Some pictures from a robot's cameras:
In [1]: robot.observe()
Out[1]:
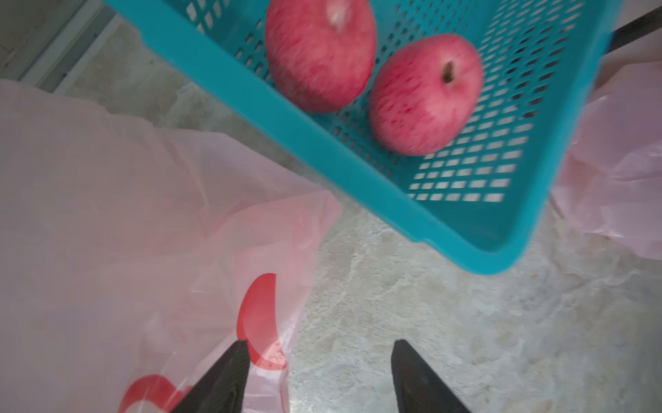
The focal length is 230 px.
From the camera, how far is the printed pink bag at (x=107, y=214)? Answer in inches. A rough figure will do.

6 inches

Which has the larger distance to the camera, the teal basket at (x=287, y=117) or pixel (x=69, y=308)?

pixel (x=69, y=308)

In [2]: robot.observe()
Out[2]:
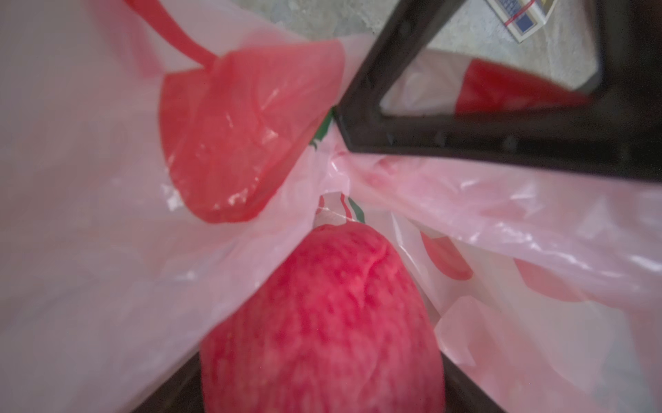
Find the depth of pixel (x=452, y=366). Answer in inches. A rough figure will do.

3 inches

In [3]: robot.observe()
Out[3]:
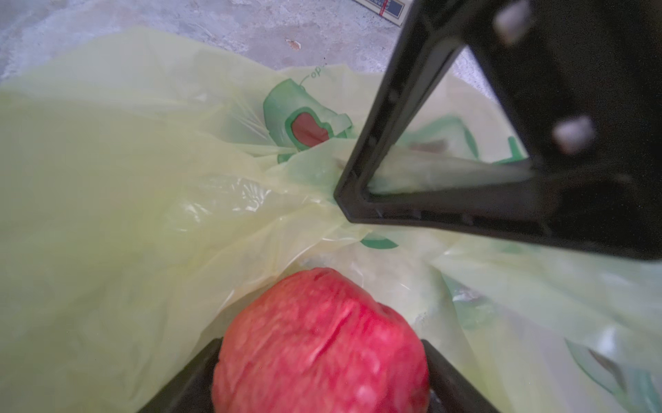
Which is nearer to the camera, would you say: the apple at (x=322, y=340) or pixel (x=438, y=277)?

the apple at (x=322, y=340)

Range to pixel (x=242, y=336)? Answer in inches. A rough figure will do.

3 inches

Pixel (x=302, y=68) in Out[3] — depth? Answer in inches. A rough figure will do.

6 inches

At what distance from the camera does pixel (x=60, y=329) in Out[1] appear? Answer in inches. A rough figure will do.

6 inches

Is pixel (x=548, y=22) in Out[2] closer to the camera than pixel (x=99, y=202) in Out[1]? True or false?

false

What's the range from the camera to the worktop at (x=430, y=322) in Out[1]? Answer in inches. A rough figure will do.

9 inches

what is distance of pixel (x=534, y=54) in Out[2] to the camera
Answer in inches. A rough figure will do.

7 inches

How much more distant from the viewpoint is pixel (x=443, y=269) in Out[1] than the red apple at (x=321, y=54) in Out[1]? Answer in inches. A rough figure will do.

4 inches

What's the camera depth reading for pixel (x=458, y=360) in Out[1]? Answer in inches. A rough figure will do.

9 inches

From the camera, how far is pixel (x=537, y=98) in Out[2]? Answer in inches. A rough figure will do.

2 inches

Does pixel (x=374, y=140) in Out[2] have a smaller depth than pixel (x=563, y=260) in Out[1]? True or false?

true

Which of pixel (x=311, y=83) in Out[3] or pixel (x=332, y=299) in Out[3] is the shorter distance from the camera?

pixel (x=332, y=299) in Out[3]

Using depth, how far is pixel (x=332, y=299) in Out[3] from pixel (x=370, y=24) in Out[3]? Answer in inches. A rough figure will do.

8 inches

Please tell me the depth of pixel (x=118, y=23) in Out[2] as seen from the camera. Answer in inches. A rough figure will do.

4 inches

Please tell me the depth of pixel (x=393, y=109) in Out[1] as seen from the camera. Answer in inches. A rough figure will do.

7 inches

